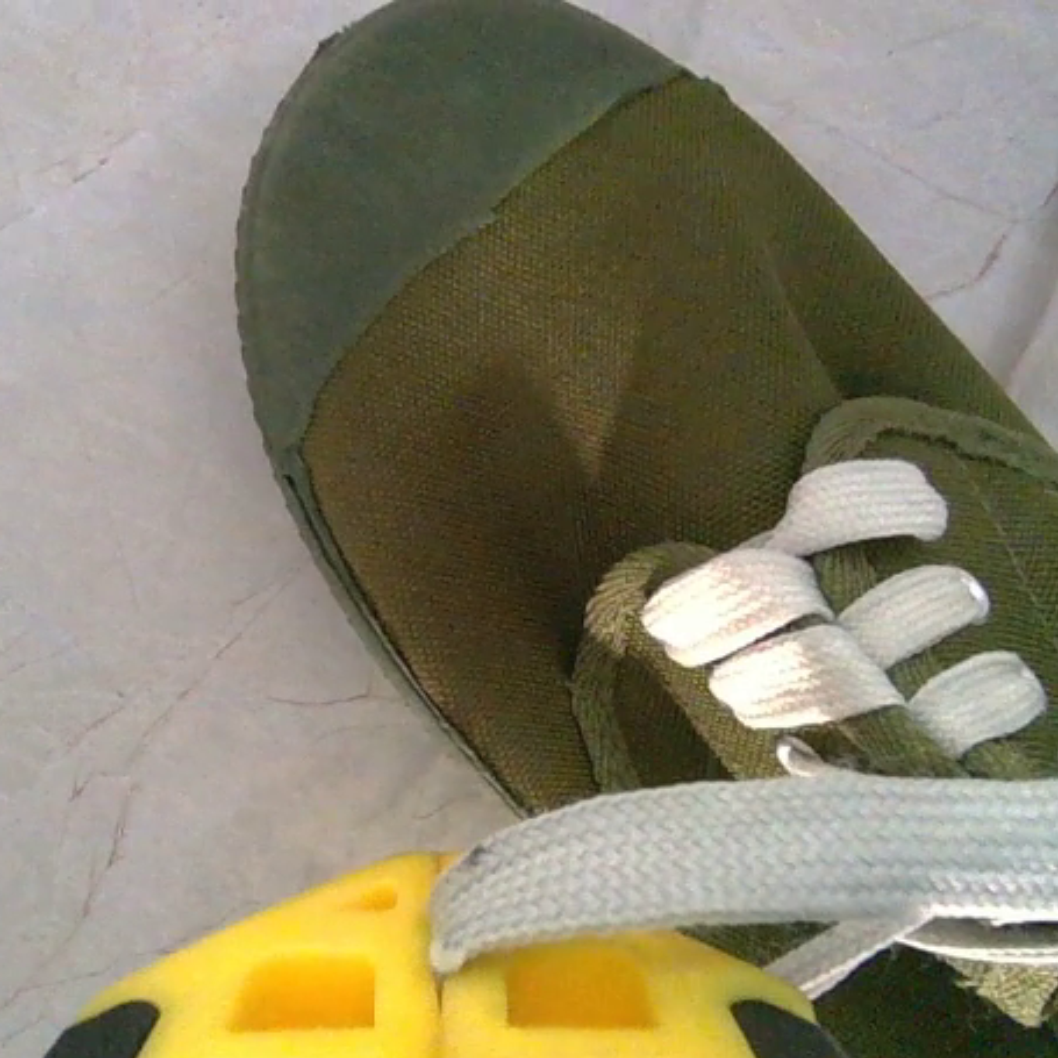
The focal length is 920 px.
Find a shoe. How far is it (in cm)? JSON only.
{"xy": [570, 338], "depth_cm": 13.1}
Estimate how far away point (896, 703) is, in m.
0.100
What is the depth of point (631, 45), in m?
0.141
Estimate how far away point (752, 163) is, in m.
0.135
